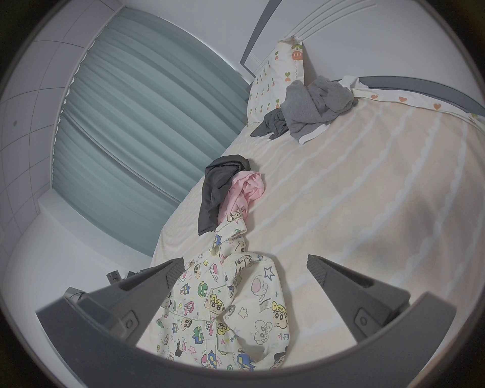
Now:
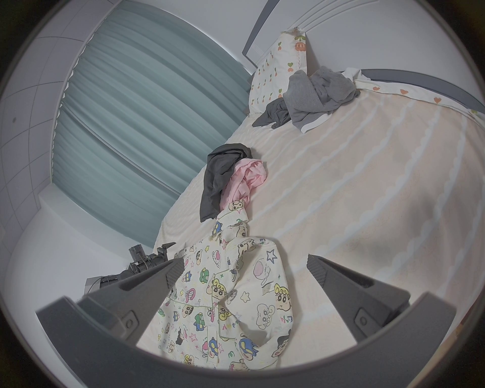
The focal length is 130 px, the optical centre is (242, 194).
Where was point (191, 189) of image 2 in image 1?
[190, 199]
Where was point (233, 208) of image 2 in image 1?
[231, 219]
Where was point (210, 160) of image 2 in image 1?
[208, 172]
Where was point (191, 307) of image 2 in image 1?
[190, 320]
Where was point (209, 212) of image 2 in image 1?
[206, 226]
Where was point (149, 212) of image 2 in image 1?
[149, 220]
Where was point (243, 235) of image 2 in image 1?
[242, 250]
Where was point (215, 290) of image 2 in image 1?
[213, 305]
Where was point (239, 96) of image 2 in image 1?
[237, 105]
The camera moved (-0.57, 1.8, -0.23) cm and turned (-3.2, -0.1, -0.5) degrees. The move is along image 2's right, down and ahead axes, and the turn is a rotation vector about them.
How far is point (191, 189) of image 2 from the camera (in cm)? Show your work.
Same point in image 1: (190, 199)
Lens distortion: small
Corrected for the turn = (190, 199) rotated by (3.2, 0.1, 0.5) degrees = (190, 191)
Parallax in y = 191 - 189 = 2 px, too small to triangulate
Depth by eye ~ 111.8 cm
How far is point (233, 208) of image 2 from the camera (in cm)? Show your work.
Same point in image 1: (231, 219)
Lens distortion: small
Corrected for the turn = (231, 219) rotated by (3.2, 0.1, 0.5) degrees = (231, 211)
Parallax in y = 211 - 208 = 3 px, too small to triangulate
Depth by eye ~ 34.4 cm
